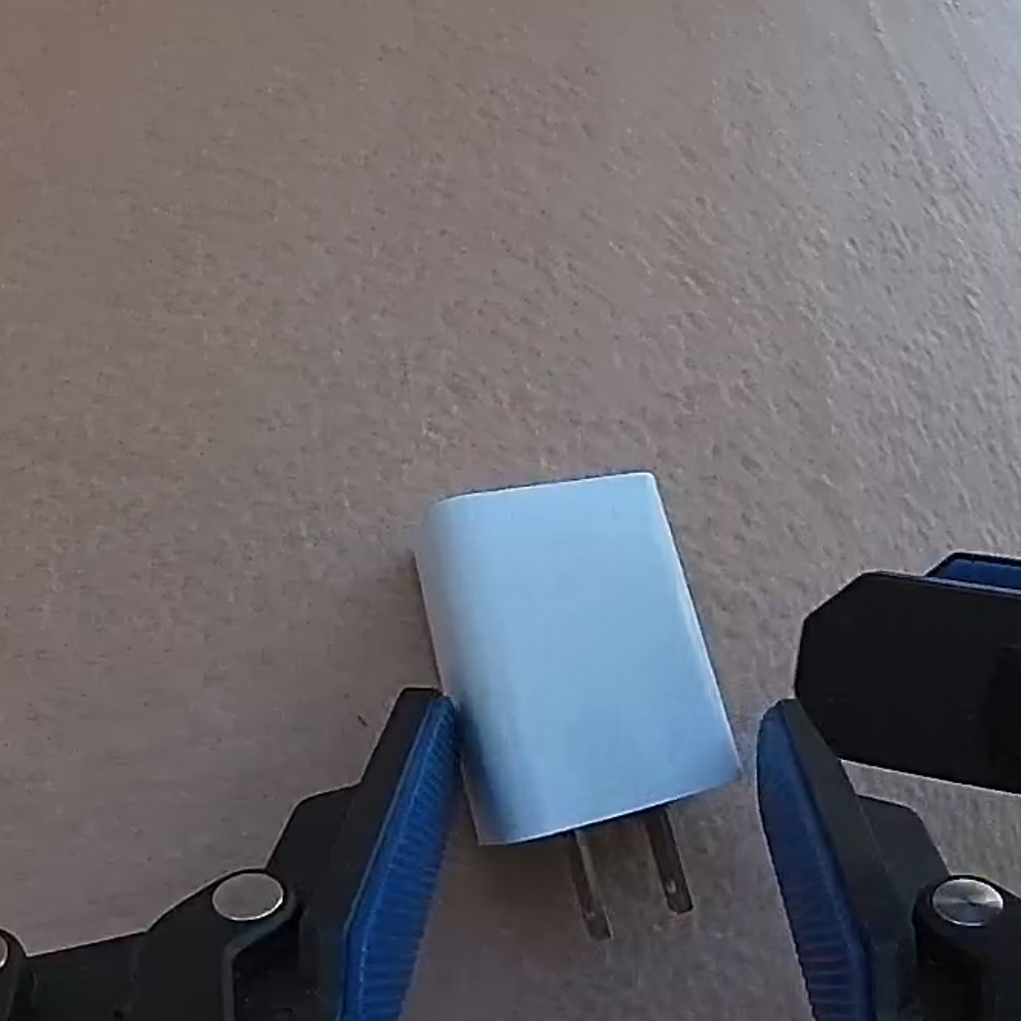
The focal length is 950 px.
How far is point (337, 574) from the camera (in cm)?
13.7
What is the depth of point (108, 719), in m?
0.116
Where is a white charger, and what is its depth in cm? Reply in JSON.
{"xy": [556, 588], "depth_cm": 12.0}
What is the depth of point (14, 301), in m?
0.132
